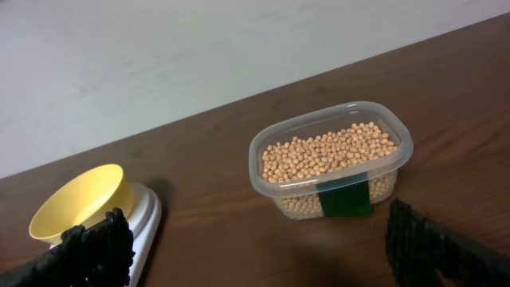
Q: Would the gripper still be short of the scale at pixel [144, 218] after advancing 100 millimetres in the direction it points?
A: yep
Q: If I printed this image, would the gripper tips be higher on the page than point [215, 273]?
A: Yep.
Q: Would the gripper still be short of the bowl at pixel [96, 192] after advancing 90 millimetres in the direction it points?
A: yep
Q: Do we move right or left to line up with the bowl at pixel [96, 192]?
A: Easy: left.
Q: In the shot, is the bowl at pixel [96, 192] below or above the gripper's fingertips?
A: The bowl at pixel [96, 192] appears above the gripper's fingertips in the shot.
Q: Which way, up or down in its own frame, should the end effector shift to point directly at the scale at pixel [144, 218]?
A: You'd move down.
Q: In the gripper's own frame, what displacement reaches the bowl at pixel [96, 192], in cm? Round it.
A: Shift 23 centimetres left, 15 centimetres down and 23 centimetres forward.
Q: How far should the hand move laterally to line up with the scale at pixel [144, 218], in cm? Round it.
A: Around 14 centimetres left.
